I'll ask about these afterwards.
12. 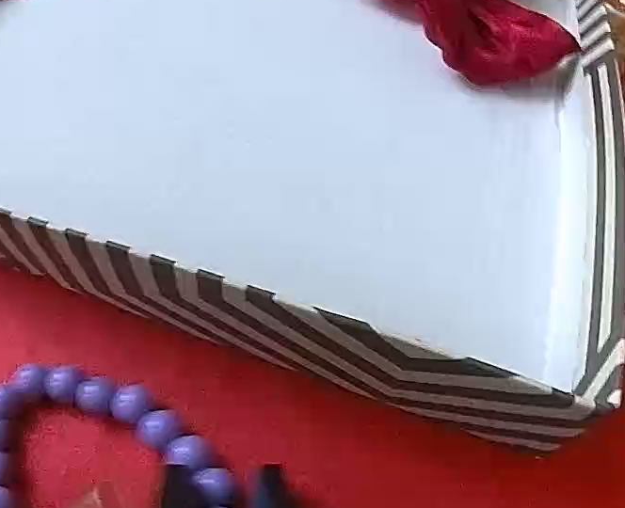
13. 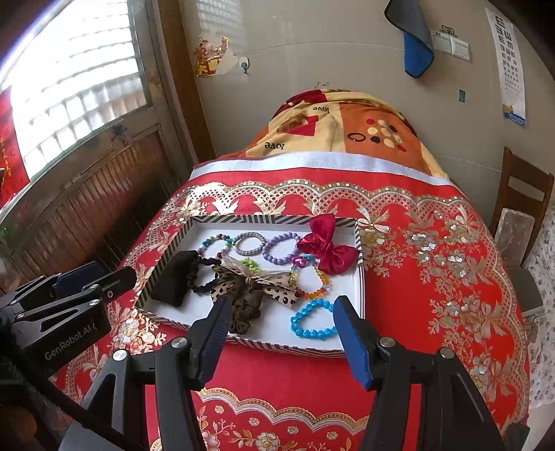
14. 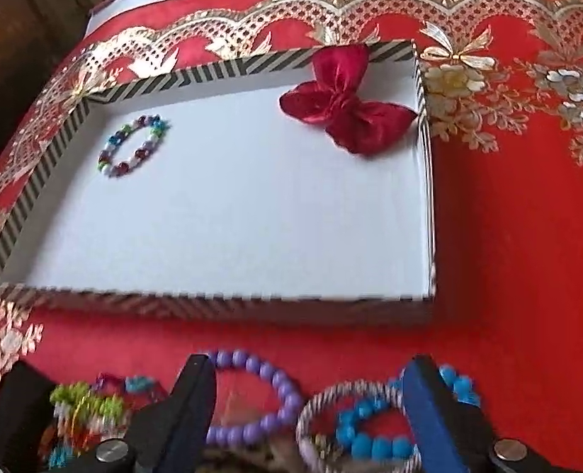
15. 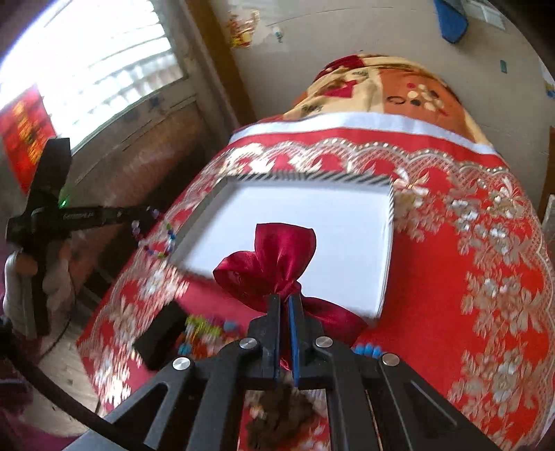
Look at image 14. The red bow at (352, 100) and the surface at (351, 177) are 6.1 cm apart.
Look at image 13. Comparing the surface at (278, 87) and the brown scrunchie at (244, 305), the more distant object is the surface at (278, 87).
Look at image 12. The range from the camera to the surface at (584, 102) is 17.9 cm.
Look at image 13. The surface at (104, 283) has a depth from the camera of 11.3 cm.
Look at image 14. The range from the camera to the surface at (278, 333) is 23.7 cm.
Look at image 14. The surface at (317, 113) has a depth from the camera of 32.1 cm.
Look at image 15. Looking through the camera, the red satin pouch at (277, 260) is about 12.7 cm away.
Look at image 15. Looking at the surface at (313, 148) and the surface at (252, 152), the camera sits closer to the surface at (313, 148).
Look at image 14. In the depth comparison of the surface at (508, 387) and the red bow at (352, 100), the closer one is the surface at (508, 387).
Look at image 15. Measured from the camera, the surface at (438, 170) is 29.8 cm away.
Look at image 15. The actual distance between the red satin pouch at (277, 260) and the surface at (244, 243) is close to 21.4 cm.
